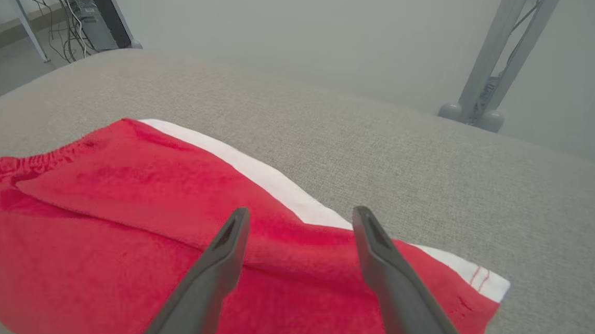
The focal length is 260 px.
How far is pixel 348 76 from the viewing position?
22.96 inches

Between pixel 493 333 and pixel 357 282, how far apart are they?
0.245 feet

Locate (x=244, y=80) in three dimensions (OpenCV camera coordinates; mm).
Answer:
(-70, -113, 348)

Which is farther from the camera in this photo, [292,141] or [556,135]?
[556,135]

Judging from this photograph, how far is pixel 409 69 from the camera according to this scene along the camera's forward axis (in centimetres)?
51.4

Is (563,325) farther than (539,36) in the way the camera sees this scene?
No

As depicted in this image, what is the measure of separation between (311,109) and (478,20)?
35.2 cm

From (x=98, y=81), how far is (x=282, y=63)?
393 mm

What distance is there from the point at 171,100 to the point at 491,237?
0.34 metres

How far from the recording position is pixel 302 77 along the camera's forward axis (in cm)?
63.7

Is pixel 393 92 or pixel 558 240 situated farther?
pixel 393 92

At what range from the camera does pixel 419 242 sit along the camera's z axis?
0.522 feet

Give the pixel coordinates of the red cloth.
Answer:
[121,218]

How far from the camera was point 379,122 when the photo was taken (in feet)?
0.88

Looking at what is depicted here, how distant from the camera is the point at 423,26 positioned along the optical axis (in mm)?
461

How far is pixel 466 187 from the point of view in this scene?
0.20m

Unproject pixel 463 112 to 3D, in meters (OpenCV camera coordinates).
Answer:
(0.331, -0.108, 0.519)

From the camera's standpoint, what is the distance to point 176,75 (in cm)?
36.5
